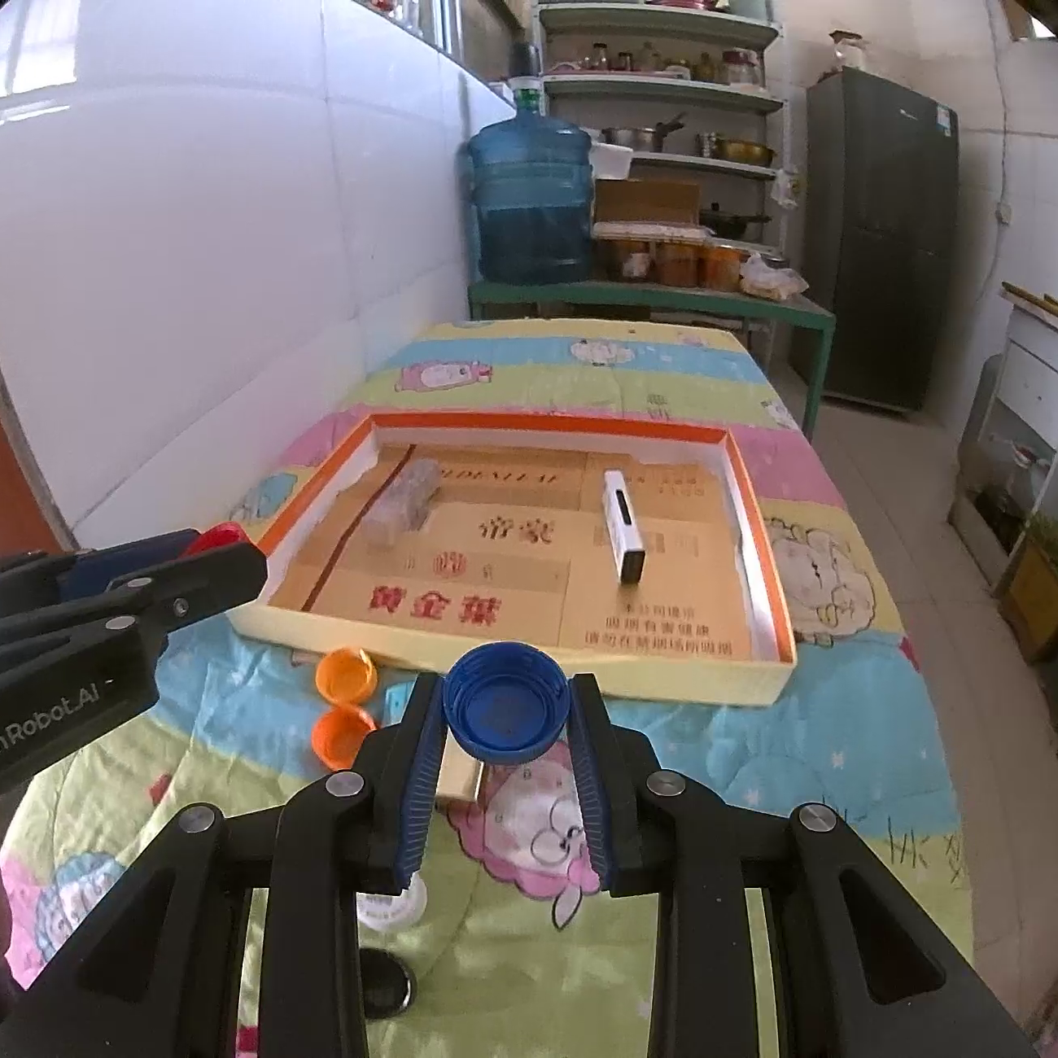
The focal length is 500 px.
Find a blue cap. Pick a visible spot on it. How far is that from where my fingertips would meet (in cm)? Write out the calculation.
Where the fingertips would meet: pixel (513, 695), depth ≈ 12.9 cm
Blue cap: pixel (505, 702), depth ≈ 12.1 cm
Ahead = object depth − fingertip depth = 12.1 − 12.9 = -0.8 cm
Right of the fingertips ≈ -0.2 cm
Down from the fingertips ≈ -0.1 cm
Straight-line distance = √(ahead² + right² + down²) = √((-0.8)² + (-0.2)² + (-0.1)²) = 0.8 cm
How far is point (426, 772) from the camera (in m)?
0.089
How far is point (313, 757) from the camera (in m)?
0.208
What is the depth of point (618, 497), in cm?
29.9
